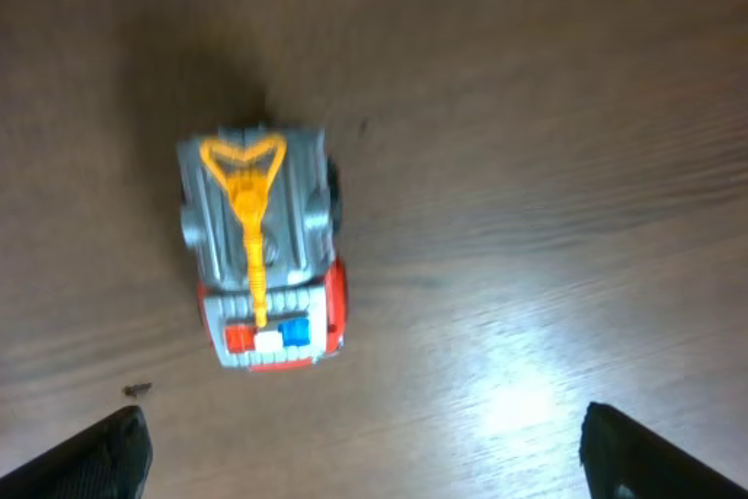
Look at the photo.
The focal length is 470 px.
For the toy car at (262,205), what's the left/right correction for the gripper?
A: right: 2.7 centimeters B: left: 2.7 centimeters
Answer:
B
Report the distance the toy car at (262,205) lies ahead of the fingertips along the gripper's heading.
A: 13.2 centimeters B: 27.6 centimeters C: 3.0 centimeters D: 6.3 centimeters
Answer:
D
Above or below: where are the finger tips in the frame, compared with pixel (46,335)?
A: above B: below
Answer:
B
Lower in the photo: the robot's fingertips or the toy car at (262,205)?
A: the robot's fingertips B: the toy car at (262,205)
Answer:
A
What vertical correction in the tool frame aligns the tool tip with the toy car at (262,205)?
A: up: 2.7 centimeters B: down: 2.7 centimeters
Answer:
A
